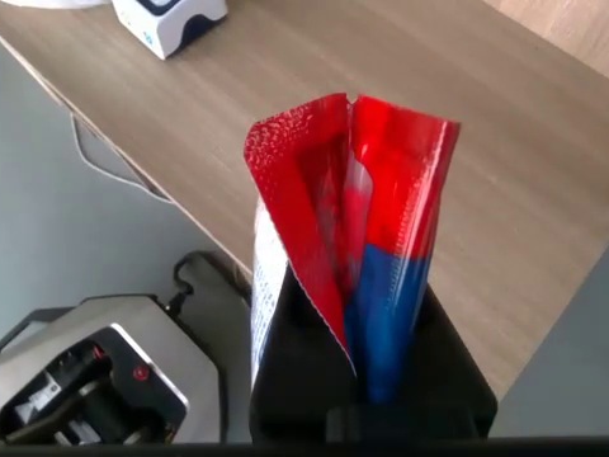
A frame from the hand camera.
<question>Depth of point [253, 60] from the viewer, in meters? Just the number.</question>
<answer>0.529</answer>
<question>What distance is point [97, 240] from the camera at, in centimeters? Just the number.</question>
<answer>120.4</answer>
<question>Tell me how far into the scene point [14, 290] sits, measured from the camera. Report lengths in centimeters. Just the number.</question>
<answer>116.1</answer>
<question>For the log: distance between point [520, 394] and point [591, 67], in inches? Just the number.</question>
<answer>33.5</answer>
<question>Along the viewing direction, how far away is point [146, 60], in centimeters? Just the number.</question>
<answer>52.8</answer>
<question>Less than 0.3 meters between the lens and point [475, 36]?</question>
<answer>No</answer>
